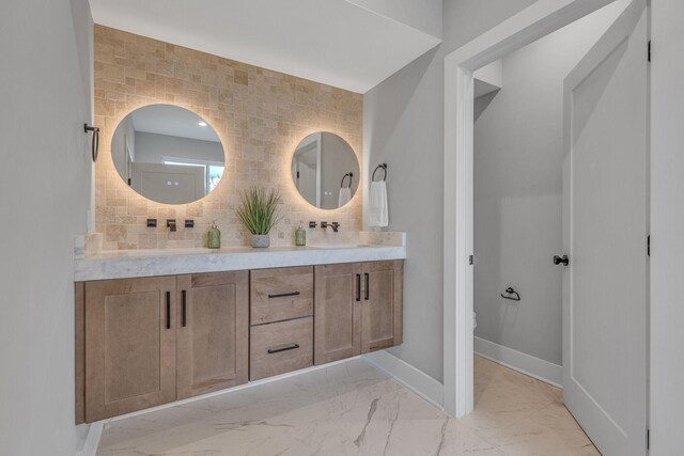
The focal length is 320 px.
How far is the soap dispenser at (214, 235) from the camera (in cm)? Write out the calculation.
Edge pixels: (214, 222), (214, 249)
Physical span: about 18.4 cm
Span in pixels = 249 - 222 = 27 px
Depth = focal length * physical span / span in pixels = 320 * 18.4 / 27 = 218.1 cm
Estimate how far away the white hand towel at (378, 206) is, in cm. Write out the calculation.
Edge pixels: (378, 180), (378, 227)
Physical span: about 36.8 cm
Span in pixels = 227 - 180 = 47 px
Depth = focal length * physical span / span in pixels = 320 * 36.8 / 47 = 250.6 cm
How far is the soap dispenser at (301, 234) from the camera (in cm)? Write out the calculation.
Edge pixels: (300, 222), (300, 246)
Physical span: about 18.4 cm
Span in pixels = 246 - 222 = 24 px
Depth = focal length * physical span / span in pixels = 320 * 18.4 / 24 = 245.3 cm
